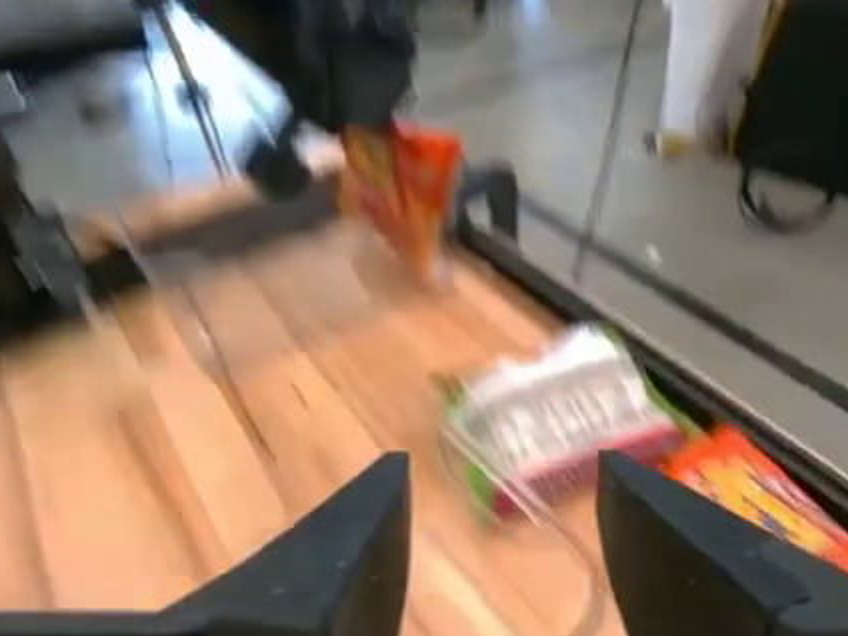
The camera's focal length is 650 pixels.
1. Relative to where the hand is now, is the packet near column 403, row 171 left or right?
left
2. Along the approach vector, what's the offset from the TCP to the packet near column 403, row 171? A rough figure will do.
43 cm
